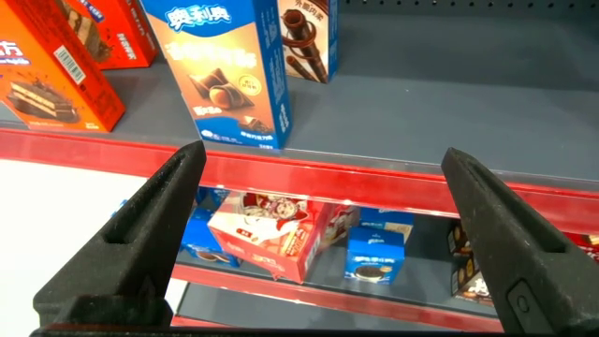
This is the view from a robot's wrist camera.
How far is the surface at column 349, row 254 from me, looking through this camera?

~53.0 cm

How far is the surface at column 553, row 17 from me, looking through this camera?

~40.7 cm

How far is the surface at column 578, row 115 from me, looking through this camera?

~30.0 cm

